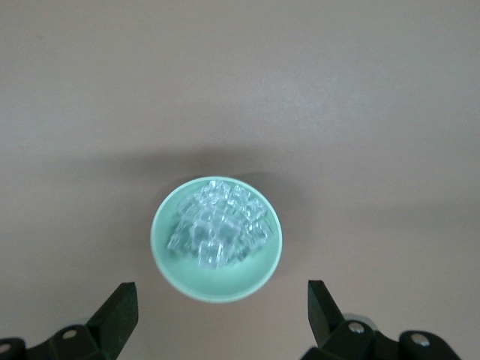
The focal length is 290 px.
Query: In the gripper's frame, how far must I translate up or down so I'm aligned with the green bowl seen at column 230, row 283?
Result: 7.0 cm down
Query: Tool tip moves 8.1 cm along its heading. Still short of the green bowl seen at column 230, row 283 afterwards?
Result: Yes
